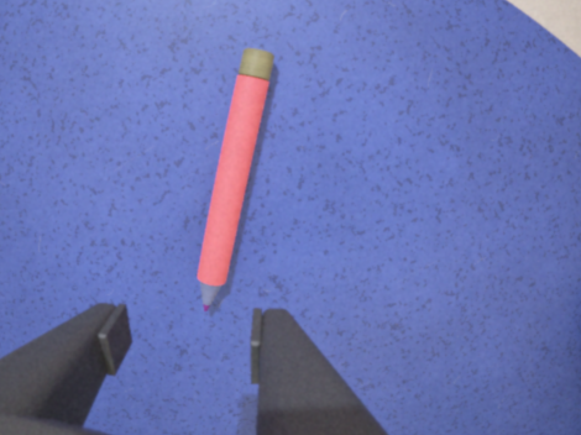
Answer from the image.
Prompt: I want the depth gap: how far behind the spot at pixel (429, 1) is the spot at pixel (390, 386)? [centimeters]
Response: 5.9

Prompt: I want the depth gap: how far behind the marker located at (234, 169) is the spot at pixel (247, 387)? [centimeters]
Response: 5.0

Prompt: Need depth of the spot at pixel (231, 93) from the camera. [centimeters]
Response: 19.8

